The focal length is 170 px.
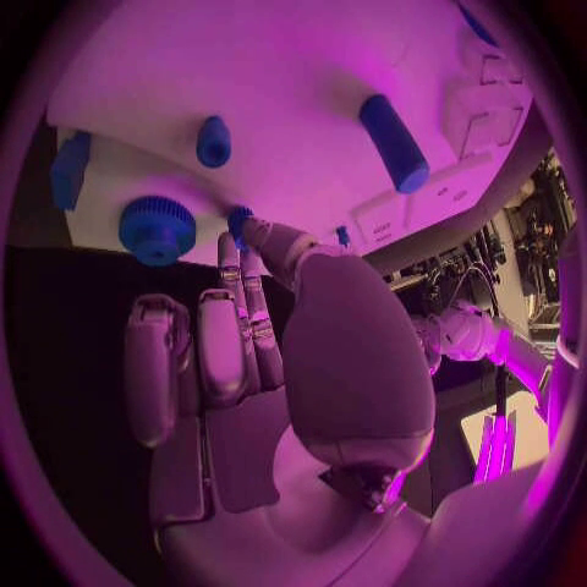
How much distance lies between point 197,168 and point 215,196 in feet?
0.077

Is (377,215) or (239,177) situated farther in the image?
(377,215)

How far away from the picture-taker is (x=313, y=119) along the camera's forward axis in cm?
5.9

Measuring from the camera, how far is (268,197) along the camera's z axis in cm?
10.5

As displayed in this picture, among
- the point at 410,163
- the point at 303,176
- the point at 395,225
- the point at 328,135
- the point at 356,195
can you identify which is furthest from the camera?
the point at 395,225

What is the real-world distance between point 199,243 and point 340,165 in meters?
0.127

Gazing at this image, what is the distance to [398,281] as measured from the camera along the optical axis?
4.448ft

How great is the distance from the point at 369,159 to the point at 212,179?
98 millimetres

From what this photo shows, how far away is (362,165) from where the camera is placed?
3.64 inches

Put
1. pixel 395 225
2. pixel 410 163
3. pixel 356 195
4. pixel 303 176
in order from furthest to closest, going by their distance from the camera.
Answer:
1. pixel 395 225
2. pixel 356 195
3. pixel 303 176
4. pixel 410 163

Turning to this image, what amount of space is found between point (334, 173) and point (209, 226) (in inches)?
3.85

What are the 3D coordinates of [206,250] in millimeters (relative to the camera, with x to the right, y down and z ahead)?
(-83, -34, 150)

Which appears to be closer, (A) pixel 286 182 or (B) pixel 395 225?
(A) pixel 286 182

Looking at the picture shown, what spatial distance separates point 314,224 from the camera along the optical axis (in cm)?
16.1

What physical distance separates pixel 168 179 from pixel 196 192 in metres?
0.019

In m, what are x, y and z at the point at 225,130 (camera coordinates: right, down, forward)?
(-0.024, -0.049, 0.048)

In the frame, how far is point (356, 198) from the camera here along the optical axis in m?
0.133

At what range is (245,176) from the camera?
0.083 meters

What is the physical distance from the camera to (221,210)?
10.5 centimetres

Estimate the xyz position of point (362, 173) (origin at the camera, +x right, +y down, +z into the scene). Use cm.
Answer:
(5.3, -6.9, 10.0)

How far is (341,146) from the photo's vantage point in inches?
2.97

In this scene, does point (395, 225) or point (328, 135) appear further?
point (395, 225)

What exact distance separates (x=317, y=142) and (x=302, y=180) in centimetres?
2.7
